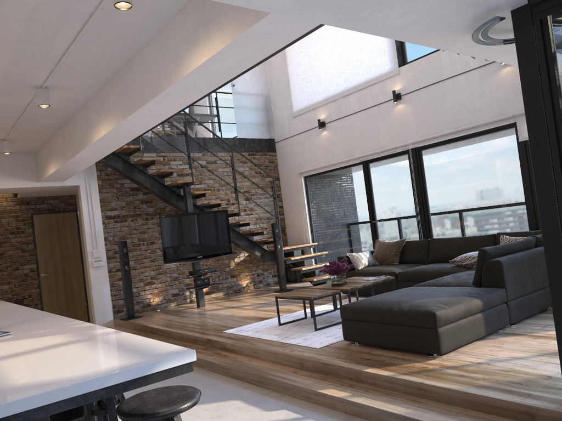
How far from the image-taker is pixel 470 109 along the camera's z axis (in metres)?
6.58

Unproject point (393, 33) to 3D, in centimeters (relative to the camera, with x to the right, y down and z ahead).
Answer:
(61, -100, 263)

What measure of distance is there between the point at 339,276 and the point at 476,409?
278 cm

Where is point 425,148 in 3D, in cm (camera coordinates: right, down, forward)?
(216, -104, 726)

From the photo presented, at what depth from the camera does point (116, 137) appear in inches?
197

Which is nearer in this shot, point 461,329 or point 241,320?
point 461,329

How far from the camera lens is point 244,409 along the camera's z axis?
3554 millimetres

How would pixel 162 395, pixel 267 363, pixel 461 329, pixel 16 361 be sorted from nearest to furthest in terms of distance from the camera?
1. pixel 16 361
2. pixel 162 395
3. pixel 461 329
4. pixel 267 363

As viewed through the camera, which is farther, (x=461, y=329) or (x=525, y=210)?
(x=525, y=210)

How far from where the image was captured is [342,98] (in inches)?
331

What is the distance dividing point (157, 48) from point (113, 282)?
5.00 metres

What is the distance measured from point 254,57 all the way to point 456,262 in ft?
12.3

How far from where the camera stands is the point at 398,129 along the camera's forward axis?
7.54 m

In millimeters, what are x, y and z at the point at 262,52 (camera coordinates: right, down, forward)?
(-118, -1068, 3135)

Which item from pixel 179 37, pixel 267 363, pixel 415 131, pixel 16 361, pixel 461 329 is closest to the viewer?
pixel 16 361

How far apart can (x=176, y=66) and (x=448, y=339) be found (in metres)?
2.79

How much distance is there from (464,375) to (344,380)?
878 millimetres

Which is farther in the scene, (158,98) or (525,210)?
(525,210)

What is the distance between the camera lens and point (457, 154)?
6.87 metres

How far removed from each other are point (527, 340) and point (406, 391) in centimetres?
119

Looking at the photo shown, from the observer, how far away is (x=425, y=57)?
7.05m

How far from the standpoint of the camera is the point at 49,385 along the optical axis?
4.65ft

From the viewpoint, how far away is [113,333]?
2.17m
